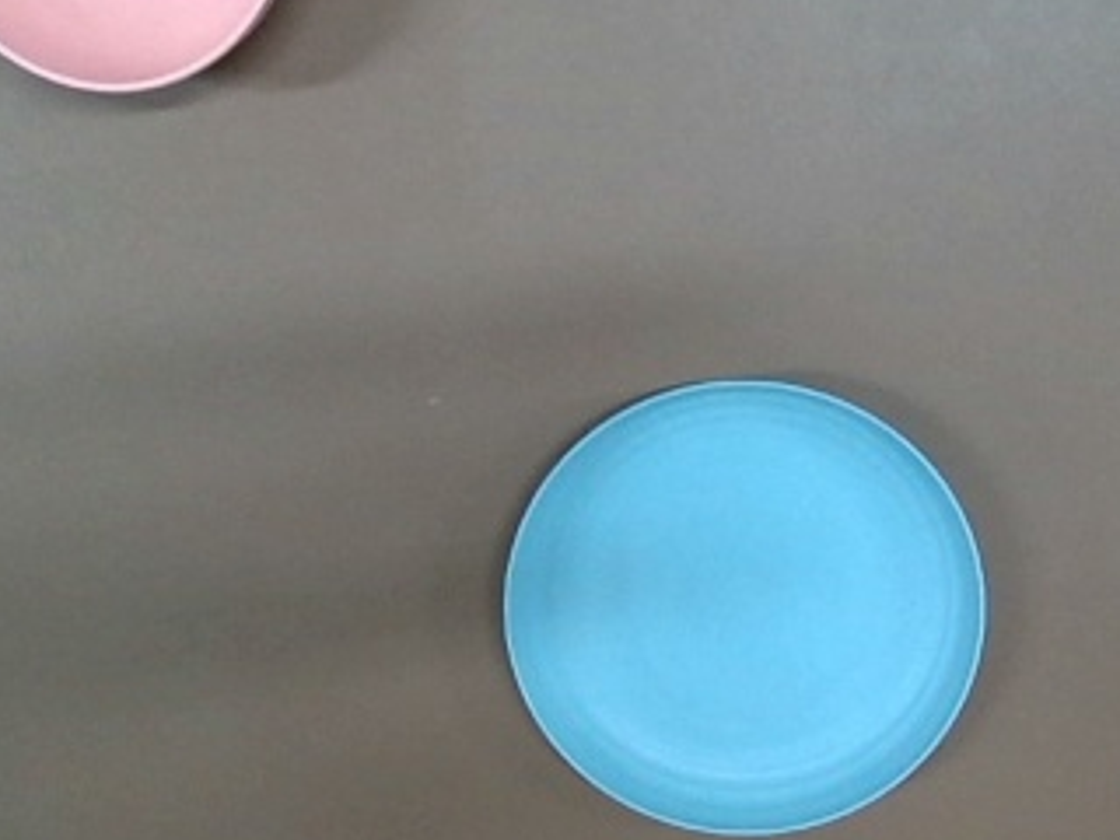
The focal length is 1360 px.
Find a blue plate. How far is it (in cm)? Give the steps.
Pixel: (740, 586)
Edge pixels: (505, 609), (985, 609)
Size in the image = 985 - 505 = 480 px
Real size ≈ 20.3 cm
Depth = focal length · real size / size in the image = 1360 · 20.3 / 480 = 57.5 cm
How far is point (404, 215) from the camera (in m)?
0.551
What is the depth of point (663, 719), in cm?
59.4
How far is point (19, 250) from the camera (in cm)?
55.8
